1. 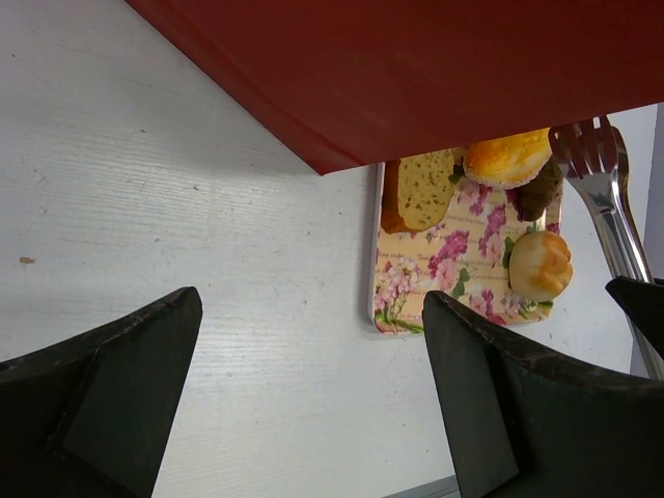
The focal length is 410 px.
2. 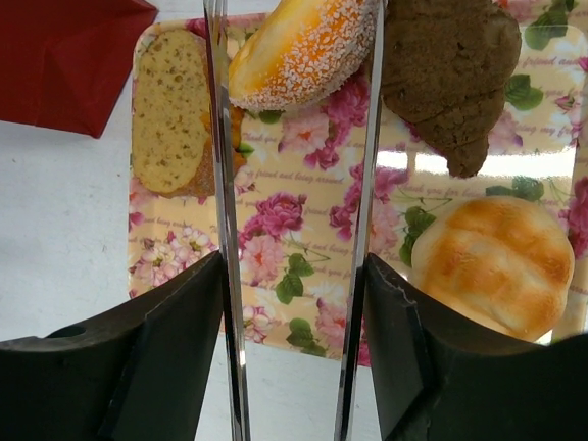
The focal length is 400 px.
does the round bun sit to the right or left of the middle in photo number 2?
right
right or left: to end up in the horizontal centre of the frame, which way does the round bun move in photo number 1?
left
